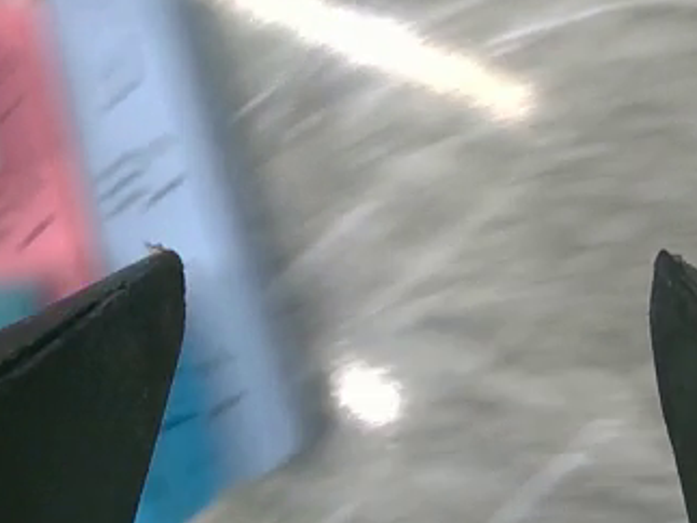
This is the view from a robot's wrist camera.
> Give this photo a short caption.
Blurred gripper view over a shiny grey surface
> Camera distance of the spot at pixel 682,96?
Approx. 25.4 centimeters
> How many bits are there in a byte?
Eight
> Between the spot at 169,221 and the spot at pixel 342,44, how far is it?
Approx. 8.2 centimeters
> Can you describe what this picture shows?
It is a blurry view between two dark gripper fingers of a shiny, streaky grey surface with bright reflections, and a flat red, pale blue and blue item on the left.
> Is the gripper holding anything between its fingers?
No, nothing
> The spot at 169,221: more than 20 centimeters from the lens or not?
Yes
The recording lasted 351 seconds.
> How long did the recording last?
351 seconds
